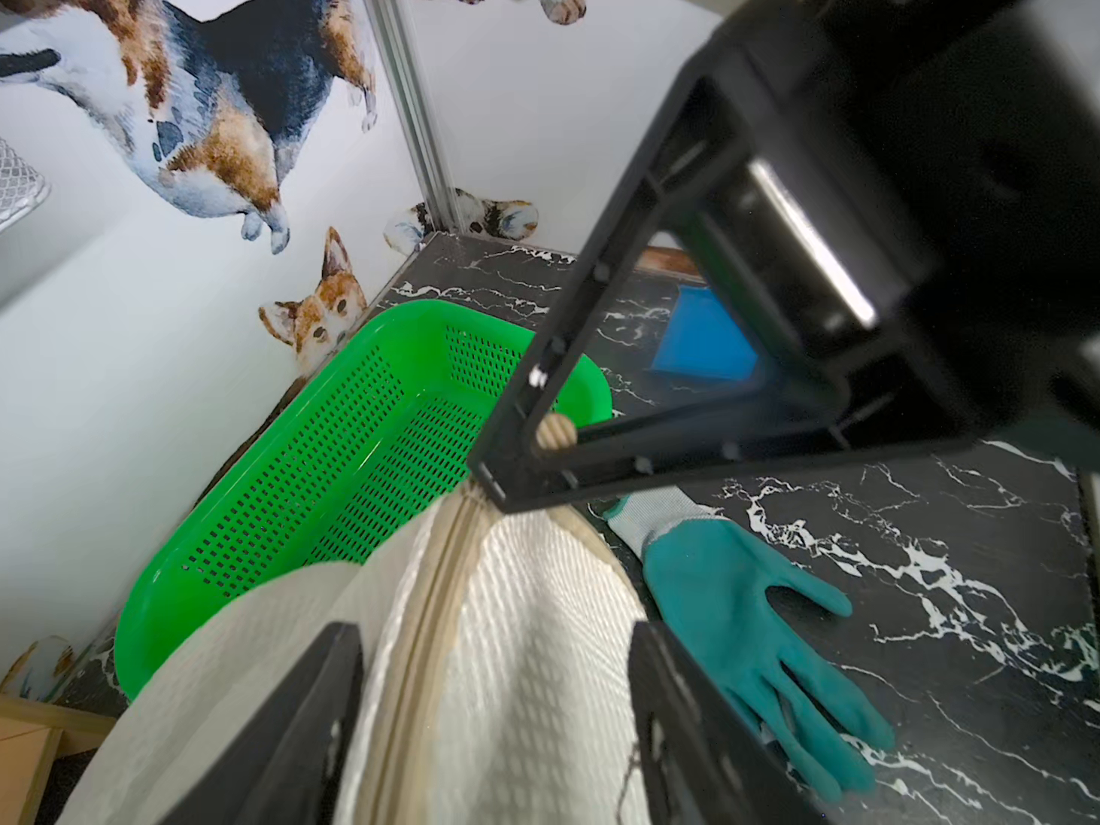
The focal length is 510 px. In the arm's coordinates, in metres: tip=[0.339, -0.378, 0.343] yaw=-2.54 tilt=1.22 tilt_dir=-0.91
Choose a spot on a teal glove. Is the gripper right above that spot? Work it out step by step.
Teal glove: pixel (712, 569)
Where the gripper would land: (583, 802)
Offset right in the image ≈ 0.118 m
Offset up in the image ≈ 0.133 m
Image right, in the arm's axes = (cos(yaw), sin(yaw)) = (cos(-2.54), sin(-2.54)) = (-0.824, -0.566)
Image up, in the arm's axes = (-sin(yaw), cos(yaw)) = (0.566, -0.824)
Move = offset right × image right + offset up × image up = 0.118 × (-0.824, -0.566) + 0.133 × (0.566, -0.824) = (-0.022, -0.176) m
Goal = tip + move = (0.339, -0.378) + (-0.022, -0.176) = (0.317, -0.554) m
Length of the move = √((-0.022)² + (-0.176)²) = 0.177 m
Lined up (within 0.02 m)? 0.177 ≥ 0.02, so no
